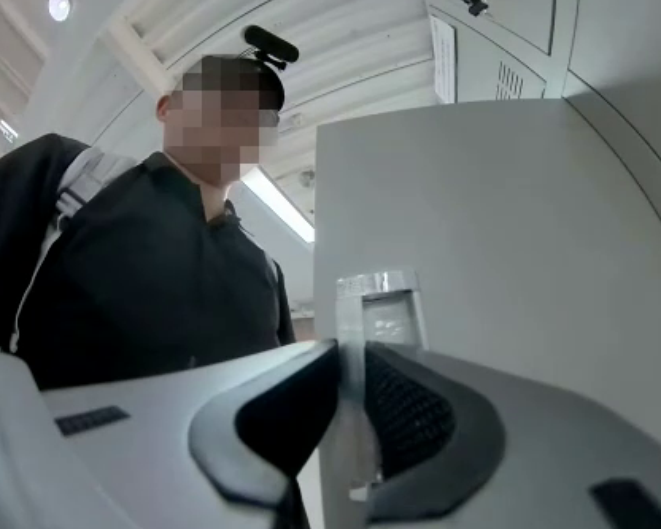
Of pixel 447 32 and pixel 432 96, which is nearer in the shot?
pixel 447 32

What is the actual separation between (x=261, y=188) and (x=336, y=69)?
3.588 ft

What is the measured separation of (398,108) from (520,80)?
1.768m

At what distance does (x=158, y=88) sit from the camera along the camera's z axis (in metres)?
1.282

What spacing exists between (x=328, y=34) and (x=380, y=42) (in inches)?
14.03

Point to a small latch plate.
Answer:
[380, 308]

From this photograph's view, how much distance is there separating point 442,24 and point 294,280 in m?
4.014

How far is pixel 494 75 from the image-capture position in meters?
0.239

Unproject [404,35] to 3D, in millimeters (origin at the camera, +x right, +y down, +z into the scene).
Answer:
(450, -1488, 1097)

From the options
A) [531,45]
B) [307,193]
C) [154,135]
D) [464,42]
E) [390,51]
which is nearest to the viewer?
[531,45]

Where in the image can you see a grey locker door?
(526, 235)

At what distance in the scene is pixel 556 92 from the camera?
14.2cm

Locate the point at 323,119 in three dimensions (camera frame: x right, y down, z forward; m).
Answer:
(-0.082, -1.172, 1.746)

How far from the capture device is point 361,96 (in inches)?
60.31

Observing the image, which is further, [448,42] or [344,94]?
[344,94]

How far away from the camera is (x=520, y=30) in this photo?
0.464ft

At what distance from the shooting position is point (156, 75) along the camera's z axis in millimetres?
1232

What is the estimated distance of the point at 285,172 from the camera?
2.267m

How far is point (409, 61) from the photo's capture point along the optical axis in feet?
4.108
